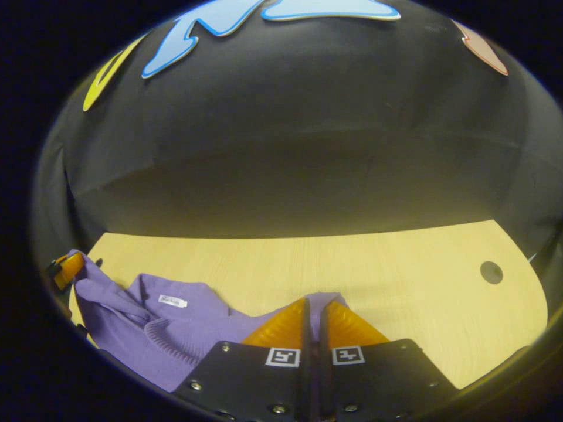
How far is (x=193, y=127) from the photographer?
201mm

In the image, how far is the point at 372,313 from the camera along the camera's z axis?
6.12 inches

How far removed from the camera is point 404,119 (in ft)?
0.498

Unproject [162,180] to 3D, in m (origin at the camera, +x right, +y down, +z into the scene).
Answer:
(-0.198, -0.057, 0.261)

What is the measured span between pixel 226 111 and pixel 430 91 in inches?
9.29

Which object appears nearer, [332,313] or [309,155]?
[332,313]

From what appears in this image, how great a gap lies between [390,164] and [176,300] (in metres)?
0.360

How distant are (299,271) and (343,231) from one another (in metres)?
0.097

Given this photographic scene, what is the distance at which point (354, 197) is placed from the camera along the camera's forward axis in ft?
0.753

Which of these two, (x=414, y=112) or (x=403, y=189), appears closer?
(x=414, y=112)

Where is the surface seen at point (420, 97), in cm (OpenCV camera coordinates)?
(14.5, -14.9, 12.8)

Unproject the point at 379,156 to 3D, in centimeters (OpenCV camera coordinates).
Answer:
(11.1, -7.3, 18.8)

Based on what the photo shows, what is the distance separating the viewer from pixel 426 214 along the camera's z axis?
8.91 inches

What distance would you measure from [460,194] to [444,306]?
0.197m

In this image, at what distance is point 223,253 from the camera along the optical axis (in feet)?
0.959

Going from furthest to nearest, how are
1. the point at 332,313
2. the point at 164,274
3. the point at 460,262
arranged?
the point at 164,274, the point at 460,262, the point at 332,313

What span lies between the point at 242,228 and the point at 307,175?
146 mm

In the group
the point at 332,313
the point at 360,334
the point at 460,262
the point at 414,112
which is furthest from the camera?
the point at 460,262

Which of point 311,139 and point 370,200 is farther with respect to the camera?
point 370,200

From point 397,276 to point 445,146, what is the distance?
0.665 feet

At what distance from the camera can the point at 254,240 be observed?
30.6cm

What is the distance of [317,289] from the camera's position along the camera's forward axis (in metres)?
0.201

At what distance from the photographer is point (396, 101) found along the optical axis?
0.141 meters
